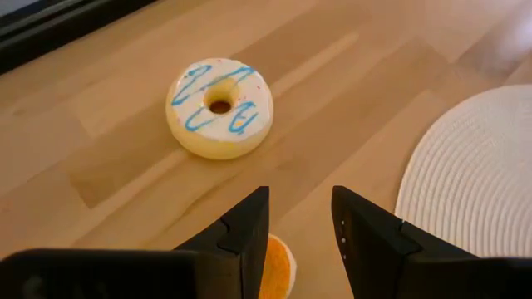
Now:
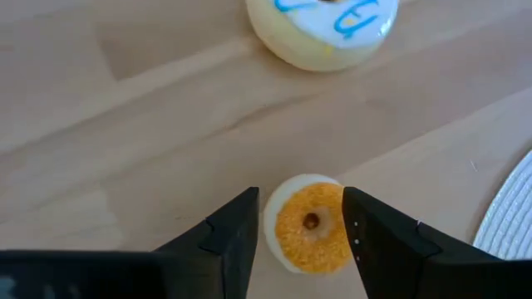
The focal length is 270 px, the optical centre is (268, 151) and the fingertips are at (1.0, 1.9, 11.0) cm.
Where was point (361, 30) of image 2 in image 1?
[249, 125]
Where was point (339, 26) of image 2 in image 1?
[233, 128]
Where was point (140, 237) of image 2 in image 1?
out of view
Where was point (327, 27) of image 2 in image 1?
[225, 132]
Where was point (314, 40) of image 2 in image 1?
[219, 142]
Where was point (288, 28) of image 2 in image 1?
[200, 140]
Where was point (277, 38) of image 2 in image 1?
[195, 147]
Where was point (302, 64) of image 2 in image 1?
[221, 157]
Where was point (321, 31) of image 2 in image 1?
[221, 136]
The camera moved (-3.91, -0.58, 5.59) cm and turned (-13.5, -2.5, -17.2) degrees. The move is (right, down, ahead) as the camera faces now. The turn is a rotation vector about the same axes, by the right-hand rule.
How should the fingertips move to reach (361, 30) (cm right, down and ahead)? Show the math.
Same point in image 1: (249, 125)
Lens distortion: small
Without the rotation = (249, 125) rotated by (13.5, 2.5, 17.2) degrees = (279, 56)
Disparity in x = 279 - 361 = -82 px
Pixels from centre = 279 - 268 = 11 px
Depth = (focal length * move right - pixels from centre * move ahead) / disparity = (270 * (-3.91) - 11 * 5.59) / (-82) = (-1055.7 - 61.49) / (-82) = -1117.19 / (-82) = 13.6 cm
Right of the camera = (x - centre x) * depth / focal length = (361 - 268) * 13.6 / 270 = 4.7 cm
Down from the camera = (y - centre y) * depth / focal length = (30 - 151) * 13.6 / 270 = -6.1 cm
Offset = (right, down, depth) - fingertips = (4.7, -6.1, 13.6) - (1.0, 1.9, 11.0) = (3.7, -8.0, 2.6) cm
Is that point where the fingertips would close? no
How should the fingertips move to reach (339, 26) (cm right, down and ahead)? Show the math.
Same point in image 1: (233, 128)
Lens distortion: small
Without the rotation = (233, 128) rotated by (13.5, 2.5, 17.2) degrees = (262, 54)
Disparity in x = 262 - 339 = -77 px
Pixels from centre = 262 - 268 = -6 px
Depth = (focal length * move right - pixels from centre * move ahead) / disparity = (270 * (-3.91) - (-6) * 5.59) / (-77) = (-1055.7 - (-33.54)) / (-77) = -1022.16 / (-77) = 13.3 cm
Right of the camera = (x - centre x) * depth / focal length = (339 - 268) * 13.3 / 270 = 3.5 cm
Down from the camera = (y - centre y) * depth / focal length = (26 - 151) * 13.3 / 270 = -6.2 cm
Offset = (right, down, depth) - fingertips = (3.5, -6.2, 13.3) - (1.0, 1.9, 11.0) = (2.5, -8.1, 2.3) cm
Is that point where the fingertips would close? no
